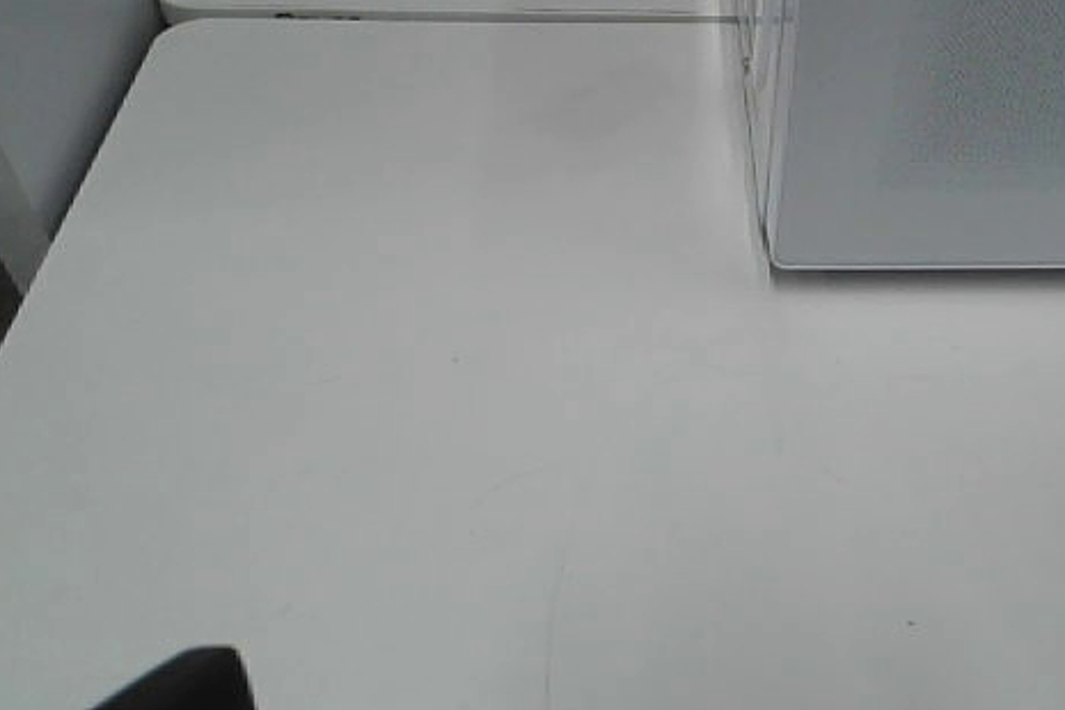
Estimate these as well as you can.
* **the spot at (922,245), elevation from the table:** 0.024 meters
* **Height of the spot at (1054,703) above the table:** 0.000 meters
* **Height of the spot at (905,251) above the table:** 0.021 meters
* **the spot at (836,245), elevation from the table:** 0.026 meters
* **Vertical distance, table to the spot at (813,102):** 0.103 meters
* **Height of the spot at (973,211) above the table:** 0.044 meters
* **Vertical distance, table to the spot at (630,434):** 0.000 meters
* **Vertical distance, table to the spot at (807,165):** 0.071 meters
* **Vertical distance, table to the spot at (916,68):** 0.119 meters
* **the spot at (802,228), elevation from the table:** 0.037 meters
